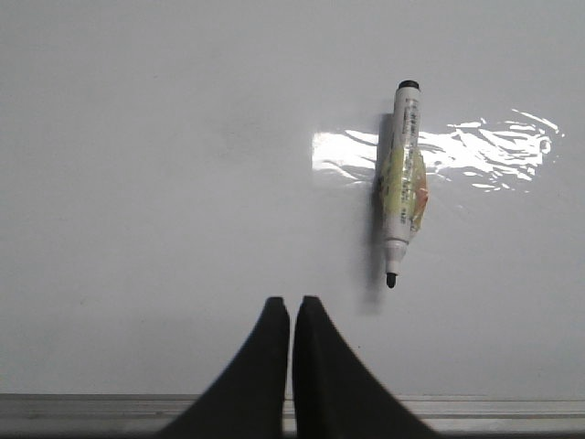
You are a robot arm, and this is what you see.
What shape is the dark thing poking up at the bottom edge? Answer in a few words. Pointed, like a stepped peak
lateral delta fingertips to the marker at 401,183 right by 0.064 meters
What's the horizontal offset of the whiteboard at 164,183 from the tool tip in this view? left by 0.075 meters
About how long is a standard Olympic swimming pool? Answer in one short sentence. An Olympic swimming pool is 50 metres long.
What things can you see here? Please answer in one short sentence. I can see a pen-like marker against a pale, shiny surface, a metal strip along the bottom, and dark gripper fingers.
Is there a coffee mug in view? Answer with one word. No
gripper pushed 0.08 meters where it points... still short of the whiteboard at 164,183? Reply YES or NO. YES
